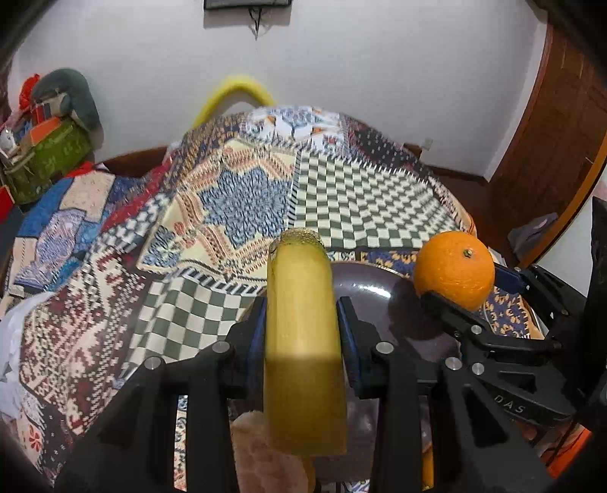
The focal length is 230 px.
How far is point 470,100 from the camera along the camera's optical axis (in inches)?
42.65

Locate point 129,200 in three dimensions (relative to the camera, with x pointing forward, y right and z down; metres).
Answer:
(0.337, -0.323, -0.081)

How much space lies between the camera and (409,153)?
45.2 cm

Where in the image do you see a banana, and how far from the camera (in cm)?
(303, 341), 8.8 cm

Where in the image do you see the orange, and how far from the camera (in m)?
[453, 270], 0.128 m

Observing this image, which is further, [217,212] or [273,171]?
[273,171]

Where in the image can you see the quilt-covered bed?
(342, 197)

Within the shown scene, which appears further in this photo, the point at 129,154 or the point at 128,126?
the point at 128,126

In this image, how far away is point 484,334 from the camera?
90mm

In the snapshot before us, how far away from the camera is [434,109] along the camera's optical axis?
1173 millimetres

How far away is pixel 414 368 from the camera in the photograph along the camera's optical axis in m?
0.06

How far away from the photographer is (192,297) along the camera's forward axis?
189 millimetres

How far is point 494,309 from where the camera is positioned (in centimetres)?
22.0

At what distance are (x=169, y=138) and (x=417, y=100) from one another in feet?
4.98

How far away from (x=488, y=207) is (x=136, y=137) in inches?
102.25

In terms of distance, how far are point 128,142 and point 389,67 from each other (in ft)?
5.21

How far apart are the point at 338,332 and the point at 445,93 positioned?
5.463ft

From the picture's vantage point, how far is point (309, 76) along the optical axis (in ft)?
3.23

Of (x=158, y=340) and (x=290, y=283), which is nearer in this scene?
(x=290, y=283)

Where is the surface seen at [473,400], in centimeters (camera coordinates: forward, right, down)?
(4.6, 5.3, 4.9)
